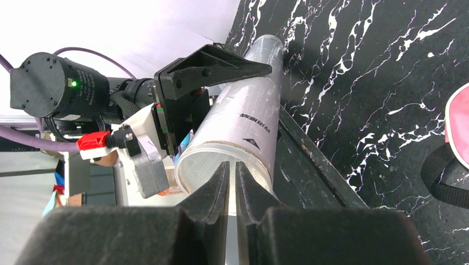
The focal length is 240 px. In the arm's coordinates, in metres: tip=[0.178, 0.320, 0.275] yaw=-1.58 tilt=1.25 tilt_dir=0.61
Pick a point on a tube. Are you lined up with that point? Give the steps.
Tube: at (235, 136)
Spot straight below the gripper: (425, 155)
Error right in the image ≈ -0.004 m
Error up in the image ≈ 0.019 m
Image right, in the arm's axes = (cos(yaw), sin(yaw)) = (cos(-1.58), sin(-1.58)) = (-0.009, -1.000)
Image up, in the arm's axes = (-sin(yaw), cos(yaw)) = (1.000, -0.009)
Move = error right × image right + error up × image up = -0.004 × (-0.009, -1.000) + 0.019 × (1.000, -0.009) = (0.019, 0.004) m
Goal = tip + move = (0.178, 0.320) + (0.019, 0.004) = (0.197, 0.324) m
Distance to move = √(0.019² + 0.004²) = 0.019 m
Lined up (within 0.02 m)? 0.019 < 0.02, so yes
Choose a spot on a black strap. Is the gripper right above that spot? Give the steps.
Black strap: at (453, 195)
Spot straight below the gripper: (425, 155)
Error right in the image ≈ 0.024 m
Error up in the image ≈ -0.043 m
Image right, in the arm's axes = (cos(yaw), sin(yaw)) = (cos(-1.58), sin(-1.58)) = (-0.009, -1.000)
Image up, in the arm's axes = (-sin(yaw), cos(yaw)) = (1.000, -0.009)
Move = error right × image right + error up × image up = 0.024 × (-0.009, -1.000) + (-0.043) × (1.000, -0.009) = (-0.043, -0.024) m
Goal = tip + move = (0.178, 0.320) + (-0.043, -0.024) = (0.135, 0.296) m
Distance to move = √((-0.043)² + (-0.024)²) = 0.049 m
Lined up (within 0.02 m)? 0.049 ≥ 0.02, so no
